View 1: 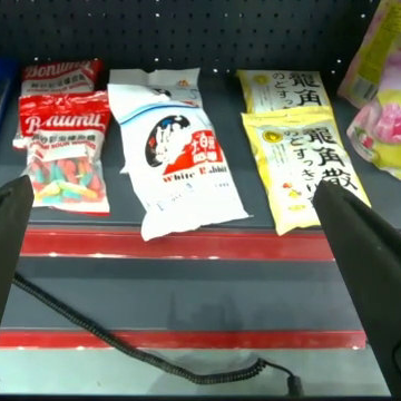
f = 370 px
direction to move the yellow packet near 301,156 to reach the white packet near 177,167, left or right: left
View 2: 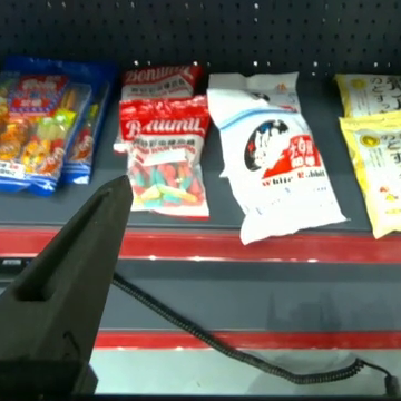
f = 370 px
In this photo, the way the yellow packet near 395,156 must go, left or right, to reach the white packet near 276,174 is left.
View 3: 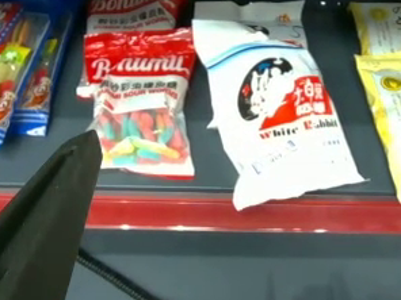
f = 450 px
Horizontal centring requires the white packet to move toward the left.
